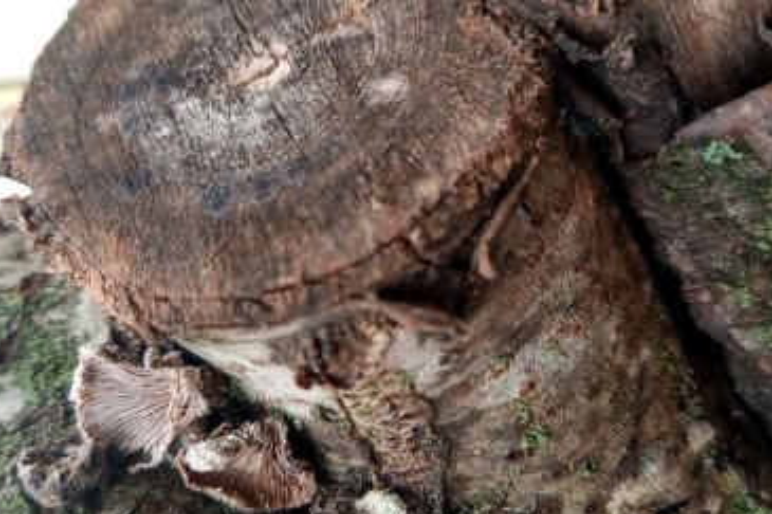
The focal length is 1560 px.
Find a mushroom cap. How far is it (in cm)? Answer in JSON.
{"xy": [248, 468], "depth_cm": 19.1}
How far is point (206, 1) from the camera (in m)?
0.187
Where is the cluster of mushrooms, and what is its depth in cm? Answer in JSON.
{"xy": [157, 426], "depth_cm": 20.2}
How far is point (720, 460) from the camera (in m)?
0.189
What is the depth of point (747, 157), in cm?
17.7
